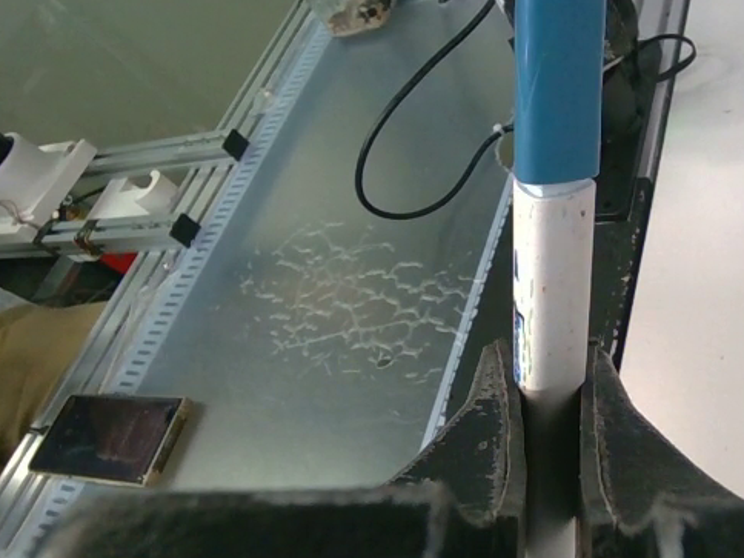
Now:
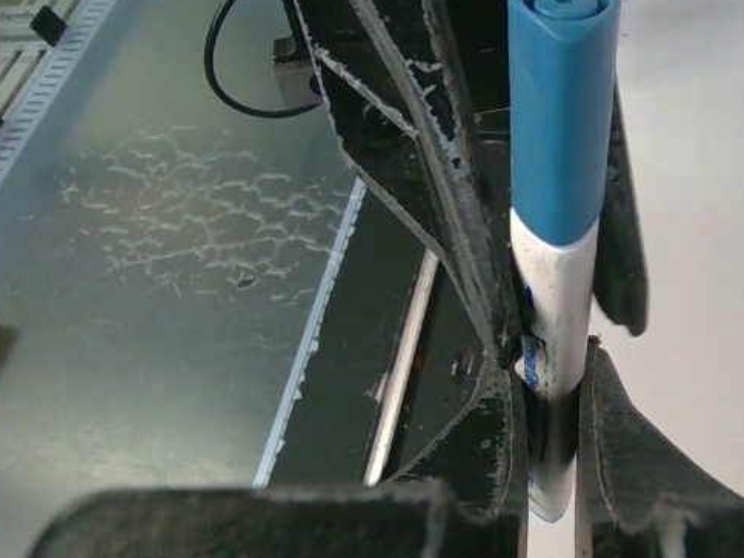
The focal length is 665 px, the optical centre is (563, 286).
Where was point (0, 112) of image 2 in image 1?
[198, 220]
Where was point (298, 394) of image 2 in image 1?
hidden
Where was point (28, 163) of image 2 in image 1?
[217, 261]
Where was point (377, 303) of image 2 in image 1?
hidden
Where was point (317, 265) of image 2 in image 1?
[444, 345]
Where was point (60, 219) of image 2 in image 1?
[239, 308]
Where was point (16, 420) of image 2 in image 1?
[201, 484]
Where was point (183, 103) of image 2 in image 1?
[336, 203]
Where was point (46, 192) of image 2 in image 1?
[229, 286]
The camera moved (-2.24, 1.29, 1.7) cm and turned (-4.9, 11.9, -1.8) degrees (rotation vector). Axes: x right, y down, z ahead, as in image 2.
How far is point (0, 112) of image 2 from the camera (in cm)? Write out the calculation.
In image 1: (198, 220)
Lens distortion: too large to triangulate
Depth by eye ~ 60.4 cm
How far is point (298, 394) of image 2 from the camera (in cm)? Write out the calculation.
In image 1: hidden, so can't triangulate
Depth by eye ~ 41.4 cm
